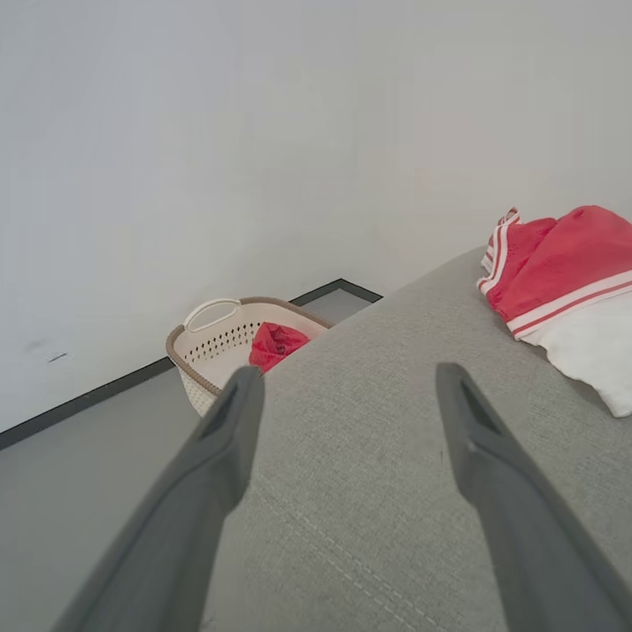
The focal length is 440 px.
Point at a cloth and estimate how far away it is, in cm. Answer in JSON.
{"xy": [281, 340], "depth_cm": 80.3}
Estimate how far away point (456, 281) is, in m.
0.480
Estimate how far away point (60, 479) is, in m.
0.714
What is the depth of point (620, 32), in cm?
60.1
